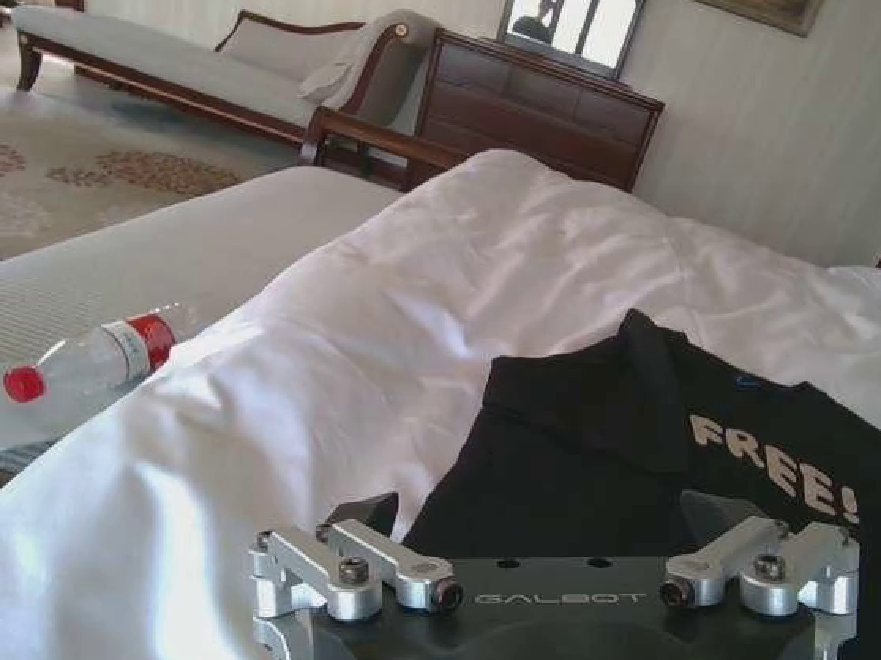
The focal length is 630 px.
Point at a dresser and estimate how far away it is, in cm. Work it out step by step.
Location: (493, 93)
Edges: (426, 81), (645, 147)
Size in pixels = √((645 - 426)² + (147 - 81)²) = 229 px
Physical size ≈ 113.5 cm
Distance = focal length · physical size / size in pixels = 630 · 113.5 / 229 = 312.2 cm
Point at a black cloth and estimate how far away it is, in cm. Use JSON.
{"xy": [584, 449], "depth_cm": 48.9}
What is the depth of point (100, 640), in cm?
24.7
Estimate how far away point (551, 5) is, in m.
3.28
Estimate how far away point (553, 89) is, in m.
3.03
